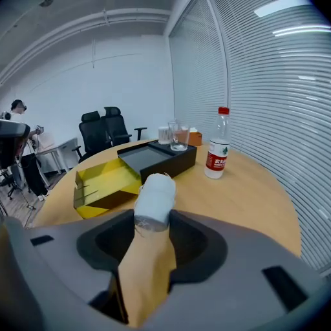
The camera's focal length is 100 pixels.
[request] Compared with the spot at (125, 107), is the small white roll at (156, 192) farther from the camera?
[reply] no
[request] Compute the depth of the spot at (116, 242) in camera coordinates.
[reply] 5.9cm
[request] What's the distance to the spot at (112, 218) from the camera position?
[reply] 6.5cm
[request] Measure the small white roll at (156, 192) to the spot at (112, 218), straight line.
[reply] 5.2cm
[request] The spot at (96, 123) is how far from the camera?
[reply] 137.5cm
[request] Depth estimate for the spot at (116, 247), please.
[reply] 5.8cm
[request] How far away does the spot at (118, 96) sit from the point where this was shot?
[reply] 135.0cm
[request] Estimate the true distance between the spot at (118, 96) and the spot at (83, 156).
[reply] 119.6cm
